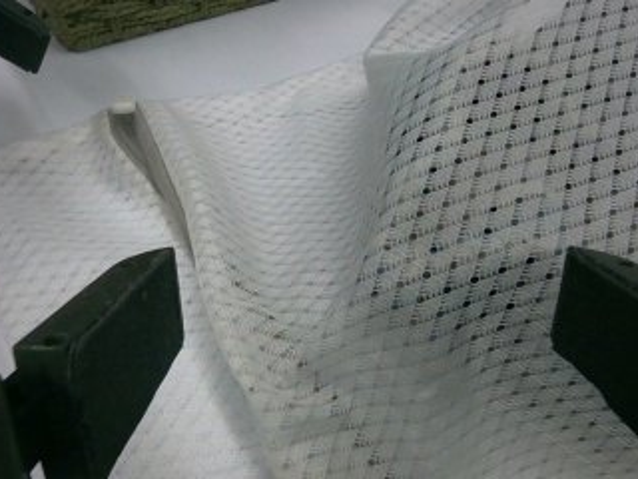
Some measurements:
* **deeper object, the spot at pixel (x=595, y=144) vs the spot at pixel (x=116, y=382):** the spot at pixel (x=595, y=144)
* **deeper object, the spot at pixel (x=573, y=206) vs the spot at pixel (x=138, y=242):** the spot at pixel (x=138, y=242)
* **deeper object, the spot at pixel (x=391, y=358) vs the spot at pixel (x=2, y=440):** the spot at pixel (x=391, y=358)
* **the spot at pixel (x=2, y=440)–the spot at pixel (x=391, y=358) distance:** 112mm
